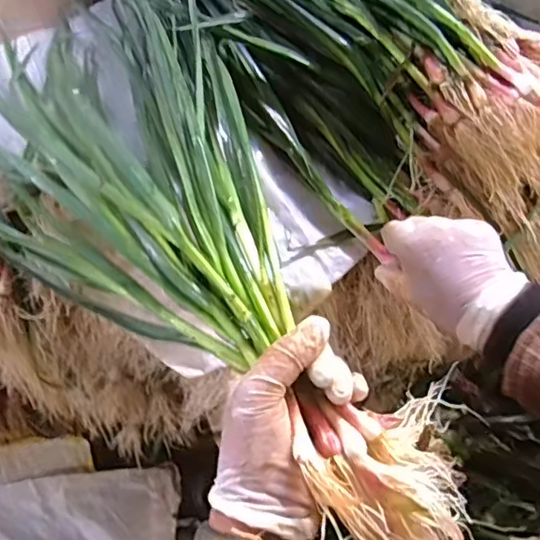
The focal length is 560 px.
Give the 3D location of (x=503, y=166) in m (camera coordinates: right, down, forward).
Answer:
(0.202, -0.089, 0.465)

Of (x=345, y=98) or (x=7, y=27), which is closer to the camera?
(x=345, y=98)

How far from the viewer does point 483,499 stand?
25.92 inches

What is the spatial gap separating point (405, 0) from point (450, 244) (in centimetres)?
24.1

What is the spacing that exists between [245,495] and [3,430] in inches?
17.80

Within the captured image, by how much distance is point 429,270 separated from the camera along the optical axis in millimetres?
420

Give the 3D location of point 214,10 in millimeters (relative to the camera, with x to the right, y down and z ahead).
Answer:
(-60, -279, 590)

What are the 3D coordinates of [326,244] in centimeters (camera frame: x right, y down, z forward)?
(5.3, -2.4, 51.6)

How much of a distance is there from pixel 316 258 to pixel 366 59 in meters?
0.195

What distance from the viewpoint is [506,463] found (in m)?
0.667

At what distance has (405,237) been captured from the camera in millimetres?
437

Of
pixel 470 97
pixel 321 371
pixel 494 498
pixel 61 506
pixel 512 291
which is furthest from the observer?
pixel 61 506

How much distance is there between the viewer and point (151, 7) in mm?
523

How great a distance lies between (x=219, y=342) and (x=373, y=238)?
0.655ft

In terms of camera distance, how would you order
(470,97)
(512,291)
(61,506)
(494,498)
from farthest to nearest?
(61,506) → (494,498) → (470,97) → (512,291)

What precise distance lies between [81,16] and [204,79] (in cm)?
29.3

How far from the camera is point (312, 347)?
0.335m

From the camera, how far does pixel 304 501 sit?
12.88 inches

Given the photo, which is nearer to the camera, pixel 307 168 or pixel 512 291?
pixel 512 291

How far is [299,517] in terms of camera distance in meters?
0.328

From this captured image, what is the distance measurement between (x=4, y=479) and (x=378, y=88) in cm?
62.1

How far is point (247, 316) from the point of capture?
0.360 meters

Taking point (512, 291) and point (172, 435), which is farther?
point (172, 435)
